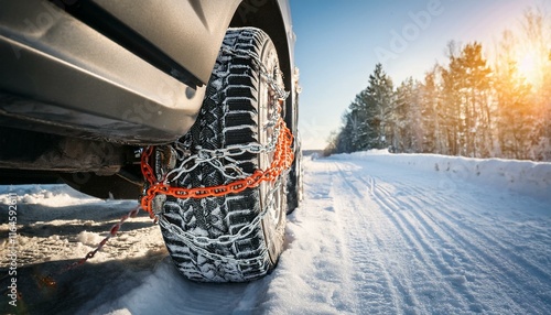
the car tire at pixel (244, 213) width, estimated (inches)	11.0
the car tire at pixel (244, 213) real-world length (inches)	27.2
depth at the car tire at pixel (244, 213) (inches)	35.8
